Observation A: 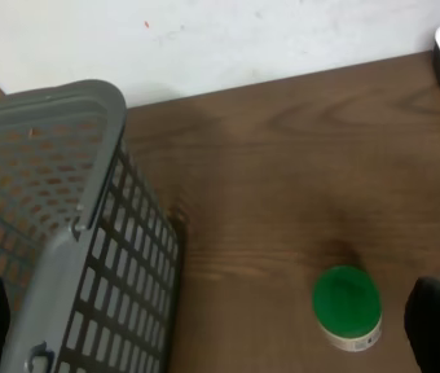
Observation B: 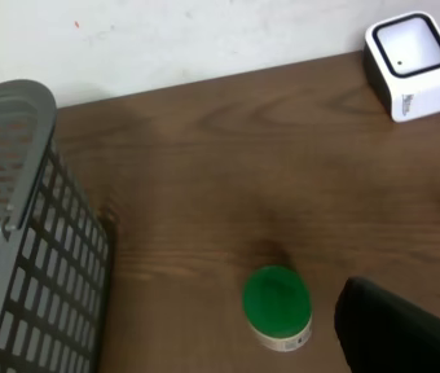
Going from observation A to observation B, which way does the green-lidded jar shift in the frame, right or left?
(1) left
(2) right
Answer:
(1)
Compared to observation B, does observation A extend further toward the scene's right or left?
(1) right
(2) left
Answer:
(2)
